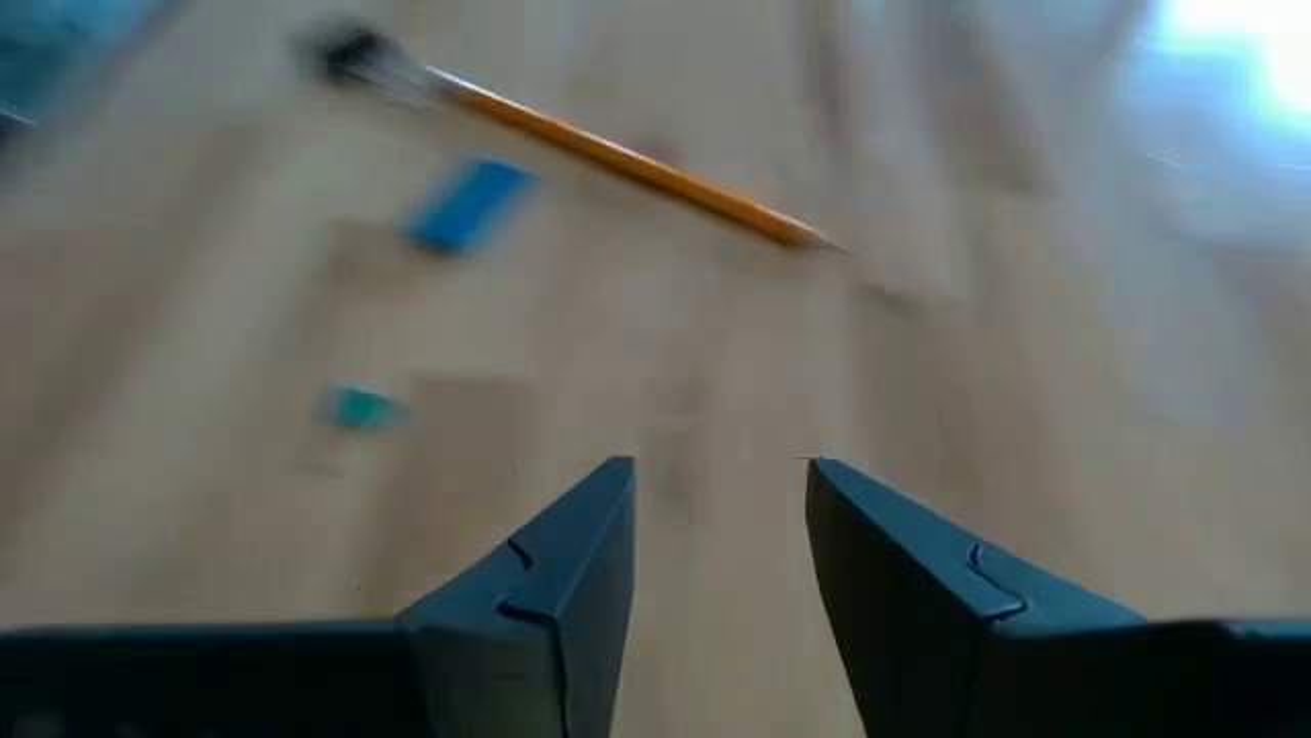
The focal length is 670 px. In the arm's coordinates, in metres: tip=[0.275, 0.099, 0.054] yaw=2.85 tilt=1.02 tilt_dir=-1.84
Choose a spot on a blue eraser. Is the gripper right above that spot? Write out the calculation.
Blue eraser: pixel (472, 201)
Spot straight below the gripper: (718, 603)
Gap right in the picture ≈ -0.082 m
Gap up in the picture ≈ 0.138 m
Picture right, in the arm's axes = (cos(yaw), sin(yaw)) = (cos(2.85), sin(2.85)) = (-0.958, 0.287)
Picture up, in the arm's axes = (-sin(yaw), cos(yaw)) = (-0.287, -0.958)
Move = gap right × picture right + gap up × picture up = -0.082 × (-0.958, 0.287) + 0.138 × (-0.287, -0.958) = (0.039, -0.156) m
New position = tip + move = (0.275, 0.099) + (0.039, -0.156) = (0.314, -0.057) m
Distance to move = √(0.039² + (-0.156)²) = 0.161 m
Lined up (within 0.02 m)? 0.161 ≥ 0.02, so no
